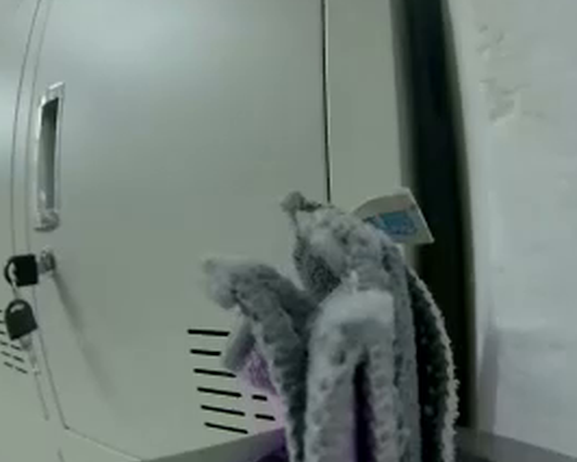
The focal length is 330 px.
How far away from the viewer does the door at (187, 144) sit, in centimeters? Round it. 17
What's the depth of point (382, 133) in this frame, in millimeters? 127
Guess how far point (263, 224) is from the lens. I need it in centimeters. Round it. 15
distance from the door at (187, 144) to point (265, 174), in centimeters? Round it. 5
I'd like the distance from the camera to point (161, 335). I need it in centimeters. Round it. 18
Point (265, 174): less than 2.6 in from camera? no
